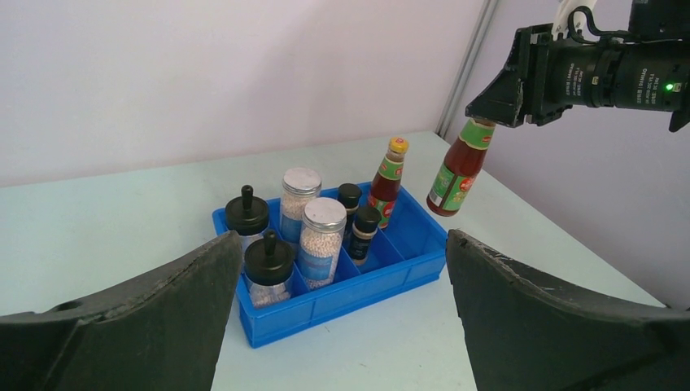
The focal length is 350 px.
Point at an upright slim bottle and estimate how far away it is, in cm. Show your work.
Location: (389, 179)
Opposite edges: (374, 178), (399, 185)
Apparent span = √((399 - 374)² + (185 - 178)²) = 26 px
Physical span ≈ 4.5 cm
Depth = focal length × physical span / apparent span = 350 × 4.5 / 26 = 60.6 cm
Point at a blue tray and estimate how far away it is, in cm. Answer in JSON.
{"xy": [342, 305], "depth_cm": 50.5}
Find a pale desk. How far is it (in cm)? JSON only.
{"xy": [122, 212], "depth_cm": 60.1}
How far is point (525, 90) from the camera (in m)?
0.367
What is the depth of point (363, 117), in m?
0.932
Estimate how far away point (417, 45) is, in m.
0.875
